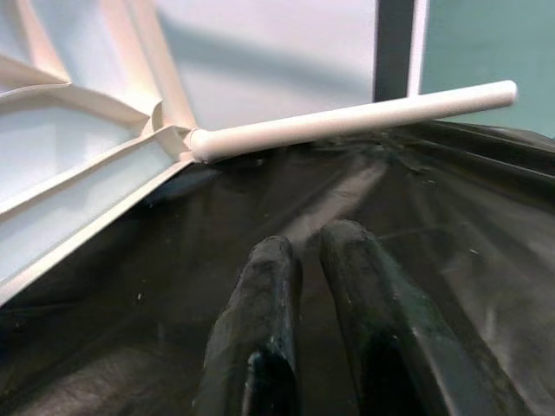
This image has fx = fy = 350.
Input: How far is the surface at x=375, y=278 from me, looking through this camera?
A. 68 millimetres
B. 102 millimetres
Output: A
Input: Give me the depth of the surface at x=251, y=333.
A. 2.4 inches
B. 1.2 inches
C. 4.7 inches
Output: A
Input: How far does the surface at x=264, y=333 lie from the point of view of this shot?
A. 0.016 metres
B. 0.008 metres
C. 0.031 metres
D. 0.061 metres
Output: D
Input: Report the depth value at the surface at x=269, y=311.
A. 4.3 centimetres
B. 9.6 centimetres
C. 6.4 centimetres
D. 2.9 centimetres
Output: C
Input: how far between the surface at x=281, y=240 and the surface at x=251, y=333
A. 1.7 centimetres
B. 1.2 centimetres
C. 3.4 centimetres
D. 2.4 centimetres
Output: C
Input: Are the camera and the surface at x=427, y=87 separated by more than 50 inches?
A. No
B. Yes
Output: A
